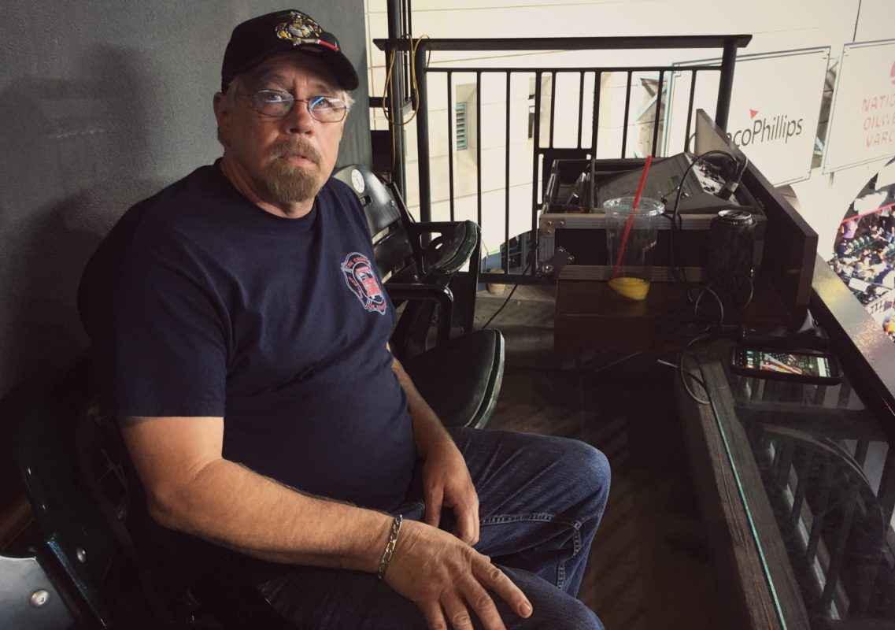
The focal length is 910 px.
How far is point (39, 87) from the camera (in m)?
1.039
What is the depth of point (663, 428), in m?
1.944
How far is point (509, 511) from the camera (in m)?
1.208
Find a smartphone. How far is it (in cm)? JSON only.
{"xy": [785, 365], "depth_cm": 132.6}
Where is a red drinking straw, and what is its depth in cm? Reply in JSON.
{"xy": [631, 216], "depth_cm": 149.6}
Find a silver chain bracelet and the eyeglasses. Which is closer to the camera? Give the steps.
Silver chain bracelet: pixel (390, 546), depth ≈ 98.5 cm
Eyeglasses: pixel (288, 102), depth ≈ 110.5 cm
Comparison: 98.5 < 110.5
Answer: silver chain bracelet
